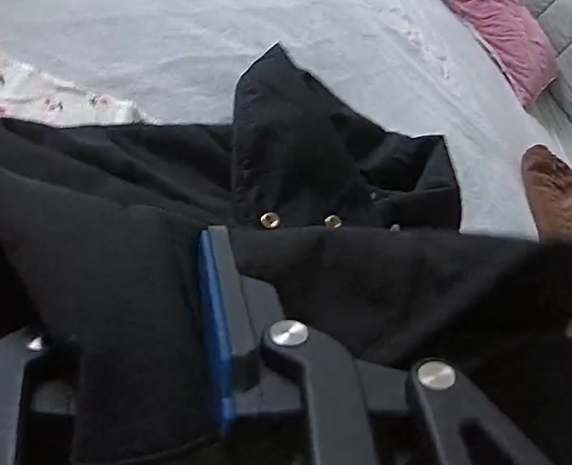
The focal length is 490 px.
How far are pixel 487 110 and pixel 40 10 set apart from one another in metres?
0.823

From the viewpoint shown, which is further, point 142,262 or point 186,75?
point 186,75

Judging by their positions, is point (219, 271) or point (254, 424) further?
point (219, 271)

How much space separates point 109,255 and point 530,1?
1.718 metres

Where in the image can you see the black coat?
(101, 193)

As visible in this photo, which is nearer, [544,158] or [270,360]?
[270,360]

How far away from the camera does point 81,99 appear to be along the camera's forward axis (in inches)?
10.82

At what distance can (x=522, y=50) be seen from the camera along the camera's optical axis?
1170mm

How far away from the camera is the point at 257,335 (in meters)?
0.095

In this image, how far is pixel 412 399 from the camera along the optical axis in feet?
0.272

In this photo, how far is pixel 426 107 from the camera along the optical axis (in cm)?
65.8

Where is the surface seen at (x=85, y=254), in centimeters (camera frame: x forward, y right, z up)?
(10.1, -4.3, -0.6)

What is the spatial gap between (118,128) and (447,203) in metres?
0.273

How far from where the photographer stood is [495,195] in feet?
2.201

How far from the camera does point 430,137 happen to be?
0.446 m

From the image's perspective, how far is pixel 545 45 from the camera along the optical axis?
1.235 m

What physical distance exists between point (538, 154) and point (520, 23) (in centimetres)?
60.4

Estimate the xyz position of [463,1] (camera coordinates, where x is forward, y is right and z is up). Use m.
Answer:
(1.173, 0.516, 0.581)
